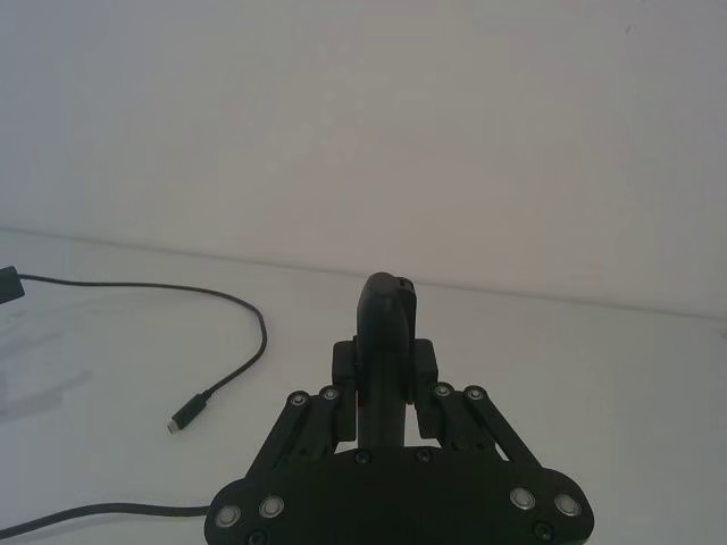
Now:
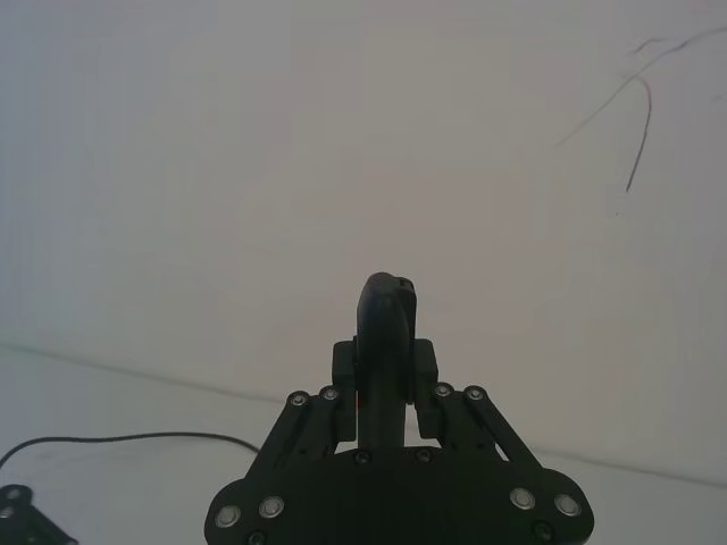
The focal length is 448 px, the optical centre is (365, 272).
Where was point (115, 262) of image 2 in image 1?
[65, 113]
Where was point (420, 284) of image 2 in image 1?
[411, 120]
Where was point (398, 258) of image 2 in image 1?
[386, 90]
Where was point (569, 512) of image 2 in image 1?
on the gripper
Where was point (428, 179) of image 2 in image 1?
out of view
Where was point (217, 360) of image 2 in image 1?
[194, 220]
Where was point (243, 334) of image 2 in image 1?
[219, 189]
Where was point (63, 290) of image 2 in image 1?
[9, 150]
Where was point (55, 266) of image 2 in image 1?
out of view
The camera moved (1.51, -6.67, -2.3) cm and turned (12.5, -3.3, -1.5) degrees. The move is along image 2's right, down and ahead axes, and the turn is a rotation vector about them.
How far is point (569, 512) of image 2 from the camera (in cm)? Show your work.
In image 1: it moves with the camera, so can't triangulate
Depth ≈ 9.7 cm
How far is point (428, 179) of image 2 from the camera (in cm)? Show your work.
In image 1: out of view, so can't triangulate
Depth ≈ 47.3 cm
